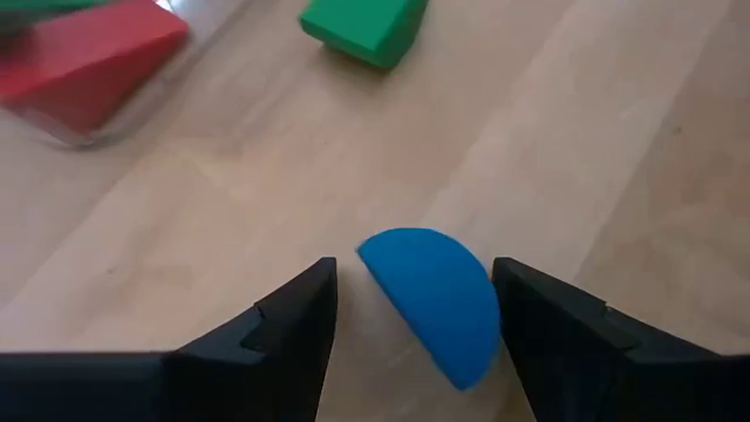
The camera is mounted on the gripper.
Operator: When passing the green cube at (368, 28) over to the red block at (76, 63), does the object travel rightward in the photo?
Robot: No
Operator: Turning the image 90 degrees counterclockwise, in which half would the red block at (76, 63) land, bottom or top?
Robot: Bottom
